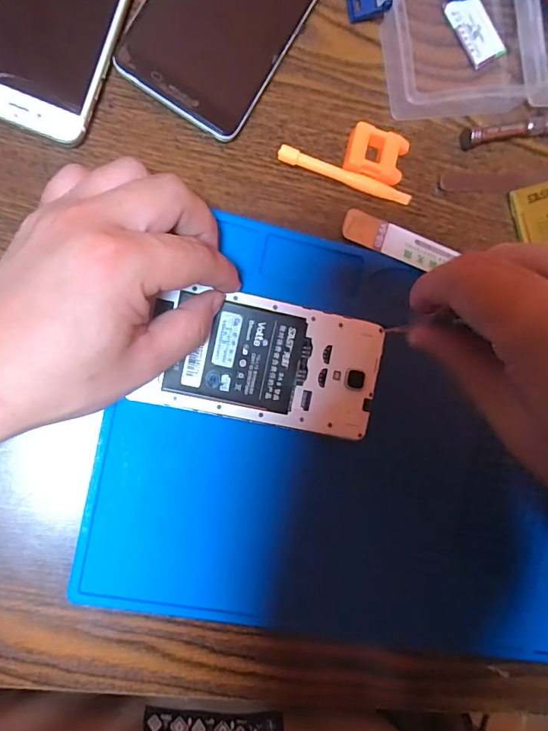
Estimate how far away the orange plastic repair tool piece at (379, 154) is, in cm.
25.5
